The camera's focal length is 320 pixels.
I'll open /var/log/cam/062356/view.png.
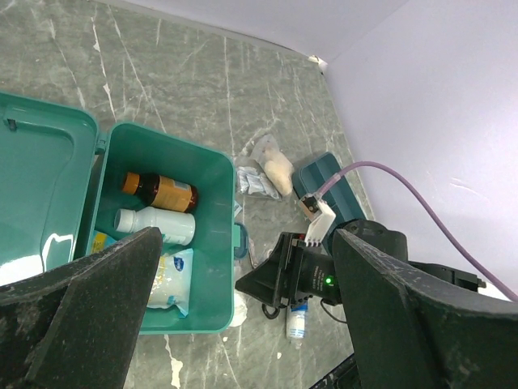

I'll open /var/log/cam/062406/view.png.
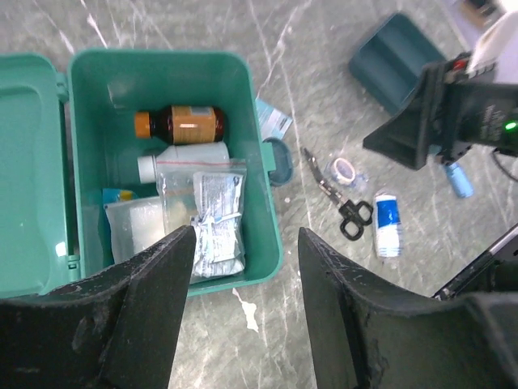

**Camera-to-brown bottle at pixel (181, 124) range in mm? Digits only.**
354

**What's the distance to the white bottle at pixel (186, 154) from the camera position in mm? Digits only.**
349

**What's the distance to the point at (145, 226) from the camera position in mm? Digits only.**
318

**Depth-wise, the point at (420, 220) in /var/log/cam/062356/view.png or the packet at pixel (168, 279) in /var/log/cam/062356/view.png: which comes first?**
packet at pixel (168, 279) in /var/log/cam/062356/view.png

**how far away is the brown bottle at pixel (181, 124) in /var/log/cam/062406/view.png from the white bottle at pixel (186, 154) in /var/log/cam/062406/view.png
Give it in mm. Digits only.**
36

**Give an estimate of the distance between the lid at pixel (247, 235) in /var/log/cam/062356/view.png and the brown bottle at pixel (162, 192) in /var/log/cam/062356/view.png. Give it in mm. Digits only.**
128

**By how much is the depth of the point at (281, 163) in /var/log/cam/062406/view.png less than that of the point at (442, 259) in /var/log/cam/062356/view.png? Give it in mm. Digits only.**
454

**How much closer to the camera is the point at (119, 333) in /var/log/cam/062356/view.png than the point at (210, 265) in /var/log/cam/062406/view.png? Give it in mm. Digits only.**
198

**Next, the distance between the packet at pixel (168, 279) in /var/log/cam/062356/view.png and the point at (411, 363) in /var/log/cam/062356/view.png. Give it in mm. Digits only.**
369

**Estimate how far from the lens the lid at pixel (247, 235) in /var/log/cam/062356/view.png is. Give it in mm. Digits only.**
414

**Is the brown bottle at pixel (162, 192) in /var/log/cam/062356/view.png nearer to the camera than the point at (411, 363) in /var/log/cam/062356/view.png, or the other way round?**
point at (411, 363) in /var/log/cam/062356/view.png

